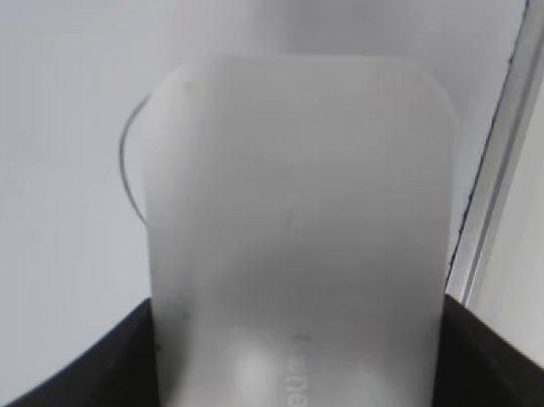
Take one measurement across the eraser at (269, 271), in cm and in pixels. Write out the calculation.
True size ≈ 6.0 cm
Edge pixels: (150, 271), (443, 271)
Apparent size = 443 − 150 = 293 px
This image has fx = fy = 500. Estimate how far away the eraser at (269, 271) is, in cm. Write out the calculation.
Depth = focal length × true size ÷ apparent size = 500 × 6.0 ÷ 293 = 10.2 cm
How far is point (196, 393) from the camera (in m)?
0.108
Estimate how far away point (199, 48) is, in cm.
23.4
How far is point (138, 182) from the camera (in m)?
0.240
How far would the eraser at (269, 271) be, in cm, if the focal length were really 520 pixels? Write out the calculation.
Depth = focal length × true size ÷ apparent size = 520 × 6.0 ÷ 293 = 10.6 cm
